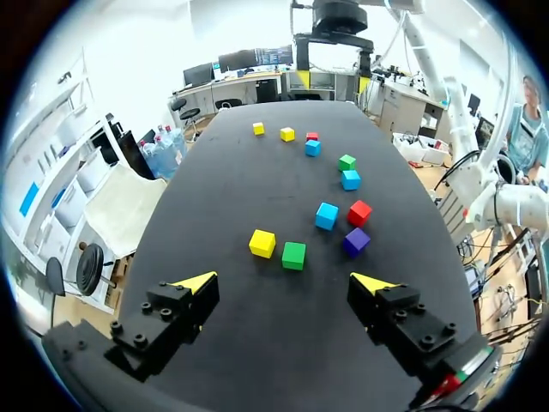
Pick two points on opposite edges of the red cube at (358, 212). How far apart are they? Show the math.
Physical size ≈ 4.3 cm
Edge pixels: (353, 224), (364, 202)
Size in pixels = √((364 − 353)² + (224 − 202)²) = 25 px
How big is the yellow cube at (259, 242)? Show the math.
Physical size ≈ 3.6 cm
Edge pixels: (250, 240), (274, 247)
Size in pixels = √((274 − 250)² + (247 − 240)²) = 25 px
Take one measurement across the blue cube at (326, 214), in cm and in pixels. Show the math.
Physical size ≈ 4.0 cm
Edge pixels: (322, 227), (330, 205)
Size in pixels = √((330 − 322)² + (227 − 205)²) = 23 px
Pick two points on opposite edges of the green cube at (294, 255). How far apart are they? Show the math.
Physical size ≈ 3.0 cm
Edge pixels: (282, 254), (303, 257)
Size in pixels = √((303 − 282)² + (257 − 254)²) = 21 px
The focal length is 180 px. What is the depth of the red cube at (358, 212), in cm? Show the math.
Depth = focal length × physical size ÷ size in pixels = 180 × 4.3 ÷ 25 = 31.0 cm
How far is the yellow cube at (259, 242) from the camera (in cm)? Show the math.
Depth = focal length × physical size ÷ size in pixels = 180 × 3.6 ÷ 25 = 25.9 cm
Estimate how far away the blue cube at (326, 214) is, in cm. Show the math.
Depth = focal length × physical size ÷ size in pixels = 180 × 4.0 ÷ 23 = 31.3 cm
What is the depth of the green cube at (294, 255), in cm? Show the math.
Depth = focal length × physical size ÷ size in pixels = 180 × 3.0 ÷ 21 = 25.7 cm
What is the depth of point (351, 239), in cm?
25.3
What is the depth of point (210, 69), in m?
2.17
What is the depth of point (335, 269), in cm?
25.7
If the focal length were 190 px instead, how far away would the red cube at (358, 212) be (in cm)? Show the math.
Depth = focal length × physical size ÷ size in pixels = 190 × 4.3 ÷ 25 = 32.7 cm
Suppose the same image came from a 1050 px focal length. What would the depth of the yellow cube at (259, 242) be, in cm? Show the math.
Depth = focal length × physical size ÷ size in pixels = 1050 × 3.6 ÷ 25 = 151.2 cm
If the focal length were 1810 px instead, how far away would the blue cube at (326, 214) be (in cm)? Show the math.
Depth = focal length × physical size ÷ size in pixels = 1810 × 4.0 ÷ 23 = 314.8 cm
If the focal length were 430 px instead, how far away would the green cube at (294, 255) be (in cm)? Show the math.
Depth = focal length × physical size ÷ size in pixels = 430 × 3.0 ÷ 21 = 61.4 cm
